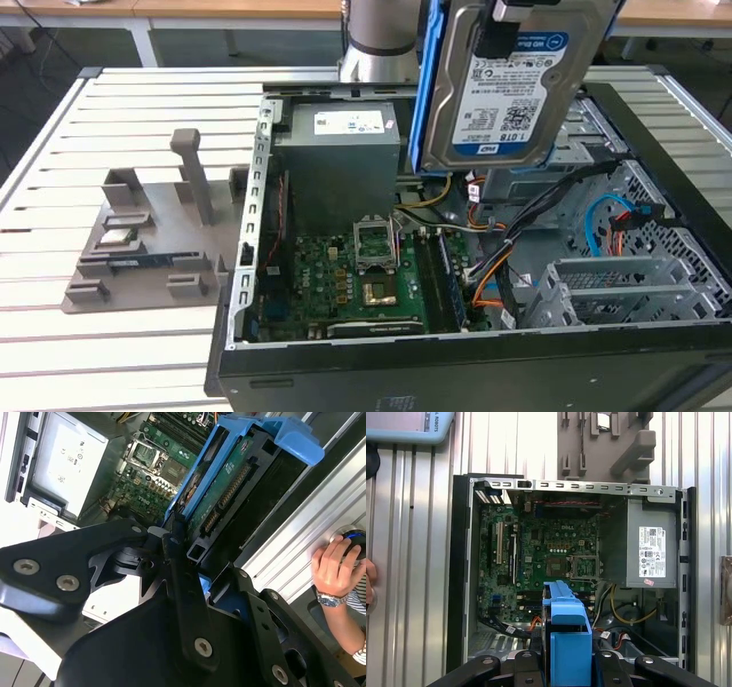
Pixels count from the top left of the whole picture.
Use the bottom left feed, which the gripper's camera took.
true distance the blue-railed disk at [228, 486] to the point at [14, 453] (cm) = 31.7
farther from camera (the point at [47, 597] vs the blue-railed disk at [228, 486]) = blue-railed disk at [228, 486]
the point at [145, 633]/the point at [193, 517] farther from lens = point at [193, 517]
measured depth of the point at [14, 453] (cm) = 29.5
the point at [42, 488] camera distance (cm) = 33.3
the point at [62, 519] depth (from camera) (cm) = 34.3
